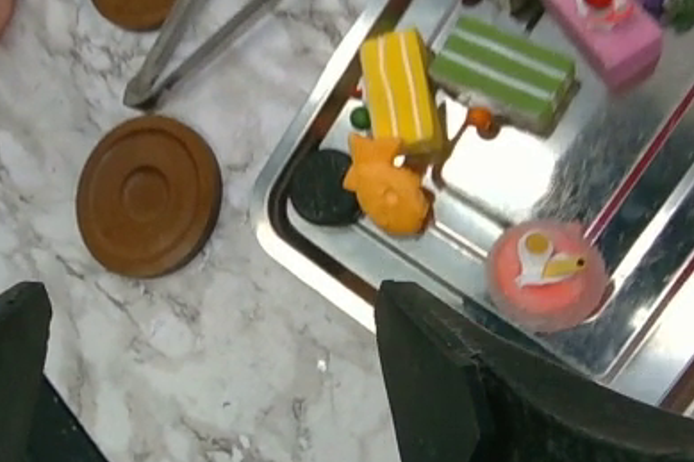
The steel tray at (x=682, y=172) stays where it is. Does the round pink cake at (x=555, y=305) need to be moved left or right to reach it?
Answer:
right
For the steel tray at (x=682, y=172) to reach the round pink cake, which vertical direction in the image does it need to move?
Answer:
down
